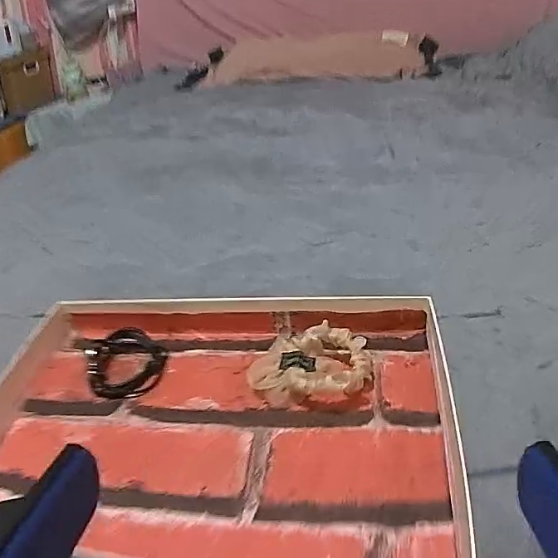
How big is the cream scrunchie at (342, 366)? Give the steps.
Real size ≈ 9.0 cm
Edges: (247, 373), (369, 353)
Size in the image = √((369 − 247)² + (373 − 353)²) = 124 px
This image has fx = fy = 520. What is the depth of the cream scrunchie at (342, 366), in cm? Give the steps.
Distance from the camera = focal length × real size / size in the image = 520 × 9.0 / 124 = 37.7 cm
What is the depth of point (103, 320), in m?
0.442
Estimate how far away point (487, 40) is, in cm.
151.5
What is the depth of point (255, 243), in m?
0.576
